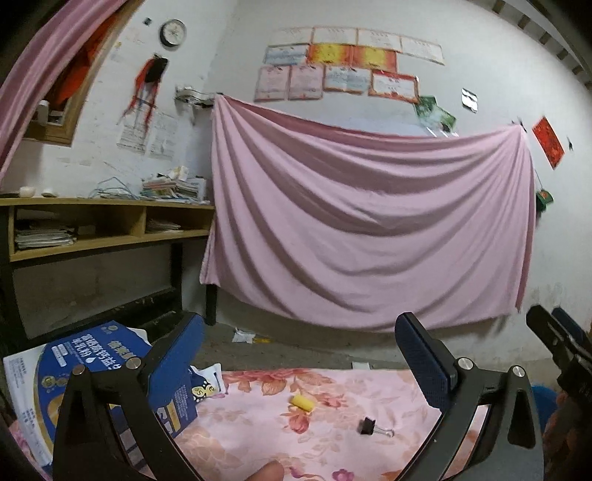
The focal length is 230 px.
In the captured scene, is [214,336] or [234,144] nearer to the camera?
[234,144]

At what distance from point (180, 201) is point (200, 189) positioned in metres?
0.26

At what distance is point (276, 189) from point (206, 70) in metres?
1.08

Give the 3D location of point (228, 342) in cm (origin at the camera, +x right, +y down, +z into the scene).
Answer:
(-36.8, 49.8, 110.9)

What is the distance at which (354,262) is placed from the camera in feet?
3.32

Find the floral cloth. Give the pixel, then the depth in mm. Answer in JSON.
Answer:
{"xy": [259, 418], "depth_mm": 201}

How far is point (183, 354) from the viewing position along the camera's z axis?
7.9cm

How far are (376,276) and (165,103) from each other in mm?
1444

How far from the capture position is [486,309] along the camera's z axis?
2.794 ft

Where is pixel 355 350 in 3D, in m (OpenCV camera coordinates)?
(0.318, 0.550, 1.119)

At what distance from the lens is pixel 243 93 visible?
3.630 feet

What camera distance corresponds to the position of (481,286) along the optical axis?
33.62 inches

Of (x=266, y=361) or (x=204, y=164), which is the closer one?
(x=266, y=361)

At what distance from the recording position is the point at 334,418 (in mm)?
220

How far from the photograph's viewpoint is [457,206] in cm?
88.4

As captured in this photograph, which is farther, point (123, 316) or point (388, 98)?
point (388, 98)

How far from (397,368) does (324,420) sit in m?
1.04

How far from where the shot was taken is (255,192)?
40.92 inches
